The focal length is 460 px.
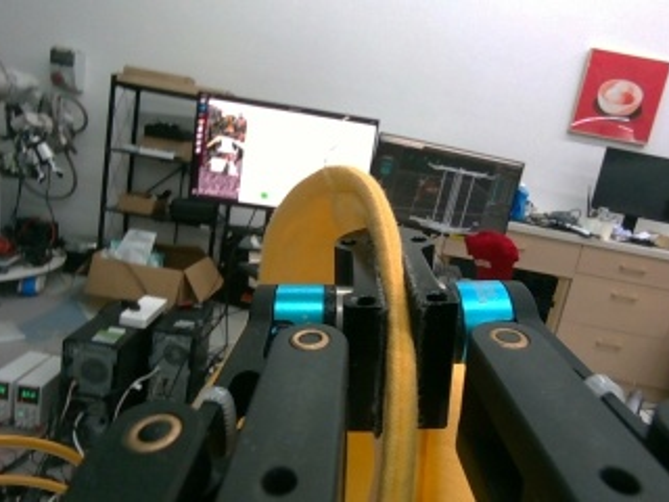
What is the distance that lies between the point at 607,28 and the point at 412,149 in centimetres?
195.1

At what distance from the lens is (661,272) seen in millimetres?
2375

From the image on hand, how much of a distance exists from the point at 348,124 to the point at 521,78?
5.735 ft

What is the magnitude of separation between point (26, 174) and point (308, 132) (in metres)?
1.794

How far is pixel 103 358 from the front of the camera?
1.346m

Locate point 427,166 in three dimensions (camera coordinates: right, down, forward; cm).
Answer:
(34.2, -31.1, 167.1)

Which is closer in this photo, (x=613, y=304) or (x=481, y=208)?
(x=481, y=208)

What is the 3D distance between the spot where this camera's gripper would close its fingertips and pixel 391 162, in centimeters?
163.3

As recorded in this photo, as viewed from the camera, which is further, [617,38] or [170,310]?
[617,38]

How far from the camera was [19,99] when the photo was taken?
260.9cm

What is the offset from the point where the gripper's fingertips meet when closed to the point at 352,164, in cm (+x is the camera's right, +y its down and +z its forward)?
(5.4, -31.2, 149.2)

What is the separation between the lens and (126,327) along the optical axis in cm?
146.9

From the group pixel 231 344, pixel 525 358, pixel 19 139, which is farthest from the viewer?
pixel 19 139

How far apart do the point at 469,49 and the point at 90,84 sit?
7.926ft

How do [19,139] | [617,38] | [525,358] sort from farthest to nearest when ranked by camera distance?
1. [617,38]
2. [19,139]
3. [525,358]

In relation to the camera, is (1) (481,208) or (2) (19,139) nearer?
(1) (481,208)

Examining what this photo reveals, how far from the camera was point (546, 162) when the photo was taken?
2862 millimetres

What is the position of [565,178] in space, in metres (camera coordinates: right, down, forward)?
(1.461, -0.457, 2.869)

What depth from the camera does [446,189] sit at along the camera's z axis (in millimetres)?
1652

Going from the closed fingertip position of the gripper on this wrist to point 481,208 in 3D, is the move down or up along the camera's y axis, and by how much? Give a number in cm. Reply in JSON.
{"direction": "up", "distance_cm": 16.1}

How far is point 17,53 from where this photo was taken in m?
2.905

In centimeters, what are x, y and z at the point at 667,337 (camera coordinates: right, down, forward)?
(178.2, 46.4, 241.9)

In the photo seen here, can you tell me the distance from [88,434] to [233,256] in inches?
55.39

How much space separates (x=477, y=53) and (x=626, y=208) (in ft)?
4.218

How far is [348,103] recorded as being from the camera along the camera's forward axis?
2.866 metres

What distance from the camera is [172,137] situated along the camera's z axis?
9.563 feet

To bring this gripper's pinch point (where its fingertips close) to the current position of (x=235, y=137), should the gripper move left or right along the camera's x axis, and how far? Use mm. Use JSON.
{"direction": "left", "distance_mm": 347}
